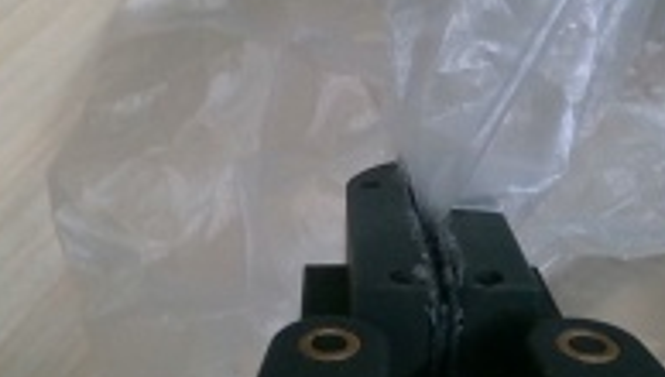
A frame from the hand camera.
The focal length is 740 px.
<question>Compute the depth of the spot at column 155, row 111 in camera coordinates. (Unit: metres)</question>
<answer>~0.21 metres</answer>
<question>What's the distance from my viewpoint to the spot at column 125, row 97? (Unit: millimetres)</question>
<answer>~209 millimetres</answer>
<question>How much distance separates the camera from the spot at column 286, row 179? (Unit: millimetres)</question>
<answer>~205 millimetres</answer>
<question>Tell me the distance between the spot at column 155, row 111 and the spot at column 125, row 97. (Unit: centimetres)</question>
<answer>~1 centimetre</answer>
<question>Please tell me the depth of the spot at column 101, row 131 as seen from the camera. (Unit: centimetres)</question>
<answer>~21 centimetres</answer>
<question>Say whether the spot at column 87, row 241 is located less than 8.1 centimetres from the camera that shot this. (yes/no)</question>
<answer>No</answer>
